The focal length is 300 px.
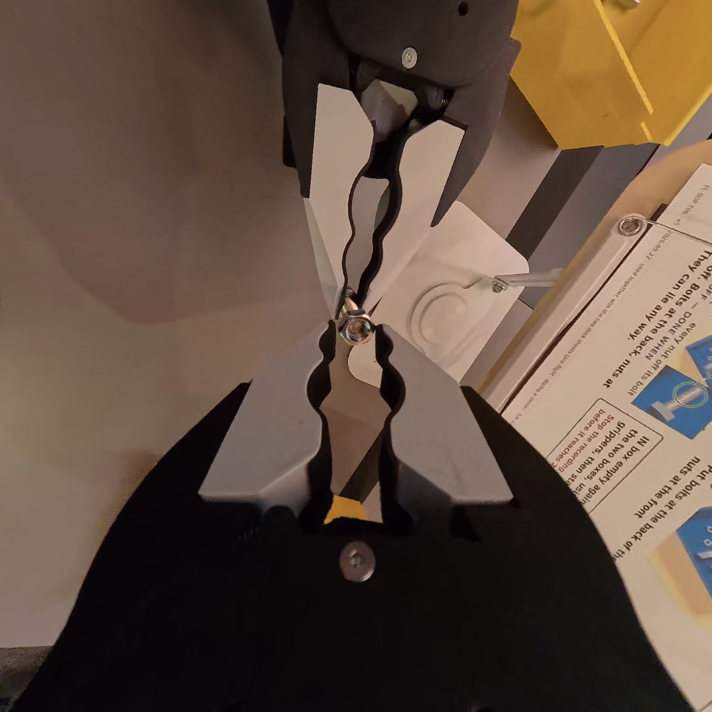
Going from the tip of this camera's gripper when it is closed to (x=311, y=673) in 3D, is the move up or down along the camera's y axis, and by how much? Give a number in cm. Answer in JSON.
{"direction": "down", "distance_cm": 5.6}

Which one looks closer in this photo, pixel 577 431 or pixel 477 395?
pixel 477 395

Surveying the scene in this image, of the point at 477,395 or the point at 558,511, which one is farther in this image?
the point at 477,395

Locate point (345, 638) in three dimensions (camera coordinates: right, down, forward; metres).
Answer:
(-0.001, 0.039, 0.041)

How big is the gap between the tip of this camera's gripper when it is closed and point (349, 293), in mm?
30

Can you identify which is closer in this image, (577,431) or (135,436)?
(577,431)

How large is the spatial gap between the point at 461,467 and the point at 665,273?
0.689 ft

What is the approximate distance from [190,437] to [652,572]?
0.895ft

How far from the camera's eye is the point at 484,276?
0.362 m

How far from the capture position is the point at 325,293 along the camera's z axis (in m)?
0.169

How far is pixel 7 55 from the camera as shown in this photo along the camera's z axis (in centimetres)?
19.7

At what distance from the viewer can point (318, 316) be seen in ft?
1.076

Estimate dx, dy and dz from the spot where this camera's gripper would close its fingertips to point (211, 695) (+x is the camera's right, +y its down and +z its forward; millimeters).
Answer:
(-18, 57, -116)

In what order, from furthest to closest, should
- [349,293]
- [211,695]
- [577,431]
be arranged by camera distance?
[577,431], [349,293], [211,695]

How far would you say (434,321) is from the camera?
0.359 metres

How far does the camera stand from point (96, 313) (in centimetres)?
26.8

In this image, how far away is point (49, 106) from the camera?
211 mm

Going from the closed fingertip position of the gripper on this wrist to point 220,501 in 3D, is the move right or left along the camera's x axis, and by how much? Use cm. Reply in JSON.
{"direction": "left", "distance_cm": 2.9}

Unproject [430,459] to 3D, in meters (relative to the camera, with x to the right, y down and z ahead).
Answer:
(0.018, 0.025, 0.071)

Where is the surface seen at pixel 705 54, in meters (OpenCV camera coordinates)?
(0.289, -0.249, 0.247)

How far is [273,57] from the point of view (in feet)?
0.770

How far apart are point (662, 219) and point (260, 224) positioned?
0.293 m

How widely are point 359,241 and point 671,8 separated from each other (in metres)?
0.372

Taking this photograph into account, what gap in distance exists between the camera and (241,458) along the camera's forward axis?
0.071 meters

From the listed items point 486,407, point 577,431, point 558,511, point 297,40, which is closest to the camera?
point 558,511

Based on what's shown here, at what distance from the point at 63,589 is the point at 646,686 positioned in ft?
1.886
